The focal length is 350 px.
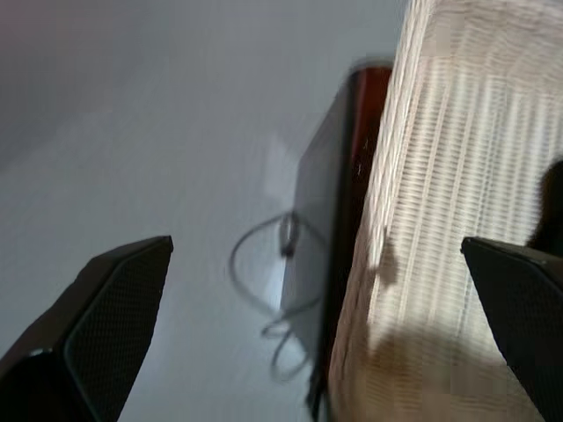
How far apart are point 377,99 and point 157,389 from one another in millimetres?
614

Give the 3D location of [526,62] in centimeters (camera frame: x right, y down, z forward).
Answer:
(20.0, -12.2, 27.4)

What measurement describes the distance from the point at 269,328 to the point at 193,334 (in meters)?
0.140

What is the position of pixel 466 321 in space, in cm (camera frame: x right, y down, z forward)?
(15.1, 8.7, 27.5)

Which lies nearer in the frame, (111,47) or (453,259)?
(453,259)

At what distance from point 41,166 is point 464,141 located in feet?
2.509

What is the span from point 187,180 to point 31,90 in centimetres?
40.9

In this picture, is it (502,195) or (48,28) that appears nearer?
(502,195)

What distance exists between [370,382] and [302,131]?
0.498 m

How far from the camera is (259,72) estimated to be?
26.63 inches

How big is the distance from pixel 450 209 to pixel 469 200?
19 mm

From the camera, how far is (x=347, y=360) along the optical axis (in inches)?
8.07

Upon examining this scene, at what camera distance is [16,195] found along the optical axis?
69.8 centimetres

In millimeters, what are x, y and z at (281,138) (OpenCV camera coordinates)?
(5, -144, 660)

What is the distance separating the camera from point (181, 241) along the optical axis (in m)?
0.653

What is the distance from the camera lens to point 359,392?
228mm

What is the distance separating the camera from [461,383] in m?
0.269

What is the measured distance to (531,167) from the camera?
29.2 centimetres

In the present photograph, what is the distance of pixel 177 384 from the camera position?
0.617 meters

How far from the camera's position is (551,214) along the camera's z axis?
0.912 ft
